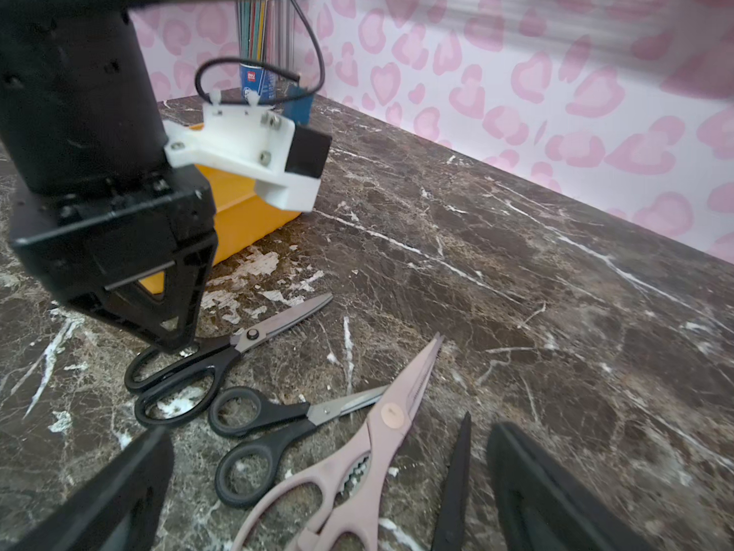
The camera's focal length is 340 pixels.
**Question:** From the wrist camera view, is the black scissors at pixel (220, 352) on the gripper's left side? Reply YES or NO.
**Answer:** YES.

**Question:** My fingers vs the small scissors at pixel (313, 414): how far apart, left to right?
**Answer:** Left 9 millimeters.

**Question:** How far ahead of the fingertips is the black scissors at pixel (220, 352), measured along the gripper's pointing direction?
**Answer:** Approx. 131 millimeters.

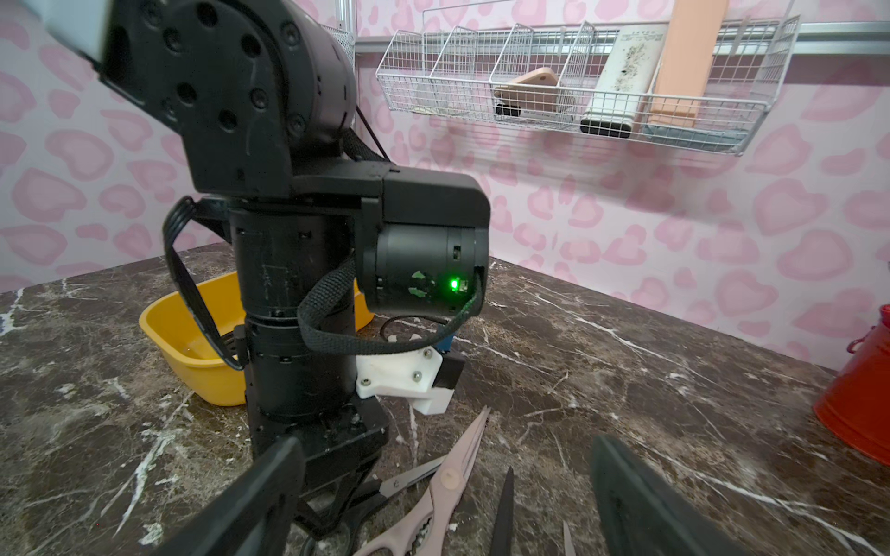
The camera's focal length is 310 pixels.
**Question:** From the wrist camera view, is the black scissors at pixel (375, 493) on the gripper's left side? Reply YES or NO.
**Answer:** YES.

**Question:** My fingers vs the small scissors at pixel (415, 535): how far apart, left to right?
**Answer:** Left 20 millimeters.

**Question:** How far ahead of the fingertips is the black scissors at pixel (375, 493), measured along the gripper's pointing direction?
**Answer:** Approx. 88 millimeters.

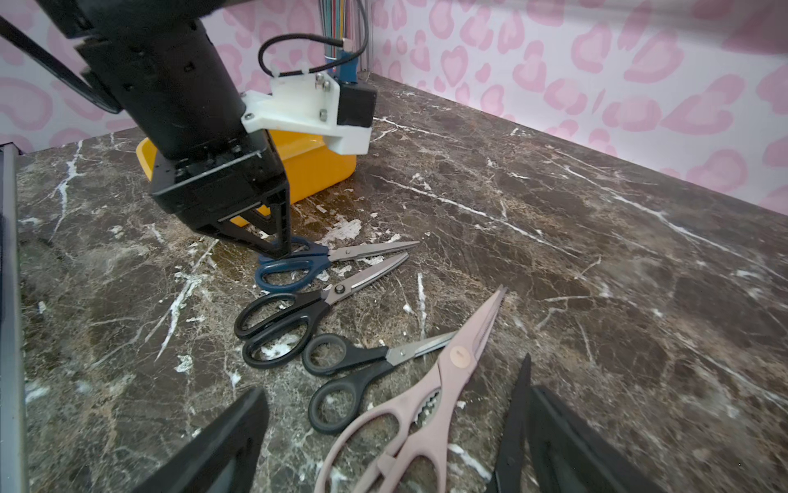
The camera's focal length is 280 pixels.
**Question:** From the wrist camera view, is the black scissors at pixel (310, 305) on the gripper's left side? Reply YES or NO.
**Answer:** YES.

**Question:** My fingers vs the small scissors at pixel (390, 356): how far apart, left to right?
**Answer:** Left 2 millimeters.

**Question:** How far ahead of the fingertips is the black scissors at pixel (310, 305), measured along the gripper's pointing direction?
**Answer:** Approx. 134 millimeters.

